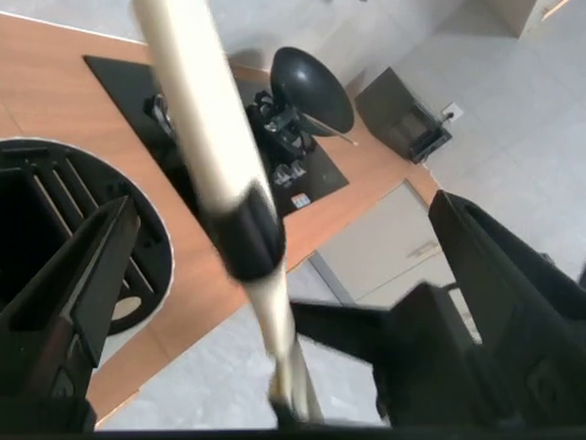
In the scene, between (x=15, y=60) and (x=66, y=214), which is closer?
(x=66, y=214)

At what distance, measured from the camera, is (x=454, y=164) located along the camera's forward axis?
1890mm

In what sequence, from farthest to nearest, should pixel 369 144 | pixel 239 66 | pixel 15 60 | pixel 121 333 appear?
pixel 369 144, pixel 239 66, pixel 15 60, pixel 121 333

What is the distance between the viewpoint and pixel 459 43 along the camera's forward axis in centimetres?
180.1

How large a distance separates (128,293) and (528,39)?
199.4 cm

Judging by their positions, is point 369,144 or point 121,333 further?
point 369,144

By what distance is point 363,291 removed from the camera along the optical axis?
191.5cm

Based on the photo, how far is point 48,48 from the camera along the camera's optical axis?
566 mm

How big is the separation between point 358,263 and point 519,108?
0.955 meters

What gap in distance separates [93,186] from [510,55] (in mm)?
1952

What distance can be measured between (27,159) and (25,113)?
32.9 cm

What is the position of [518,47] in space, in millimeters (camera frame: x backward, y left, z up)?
(-1729, -937, 722)

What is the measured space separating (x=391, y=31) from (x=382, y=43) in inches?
2.39

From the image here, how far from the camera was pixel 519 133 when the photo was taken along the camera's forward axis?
1781mm

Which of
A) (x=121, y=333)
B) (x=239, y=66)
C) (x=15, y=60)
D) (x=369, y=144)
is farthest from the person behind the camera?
(x=369, y=144)

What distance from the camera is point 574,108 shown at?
1.692m

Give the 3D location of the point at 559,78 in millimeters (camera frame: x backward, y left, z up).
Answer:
(-1695, -1081, 574)

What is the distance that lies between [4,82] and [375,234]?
154.9 cm

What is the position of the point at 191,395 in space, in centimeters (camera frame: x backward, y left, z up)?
(-129.3, 34.5, -59.2)

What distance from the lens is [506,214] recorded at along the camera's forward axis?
1.841 meters

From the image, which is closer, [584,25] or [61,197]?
[61,197]

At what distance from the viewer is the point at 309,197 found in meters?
0.892

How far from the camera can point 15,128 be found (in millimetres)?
436
